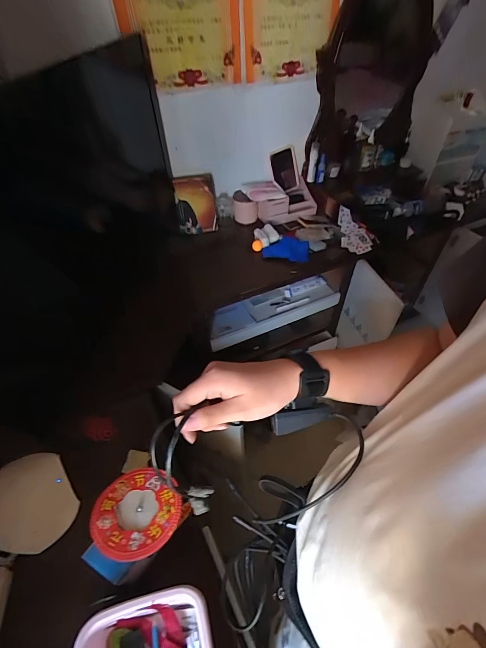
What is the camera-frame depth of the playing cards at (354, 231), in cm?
134.8
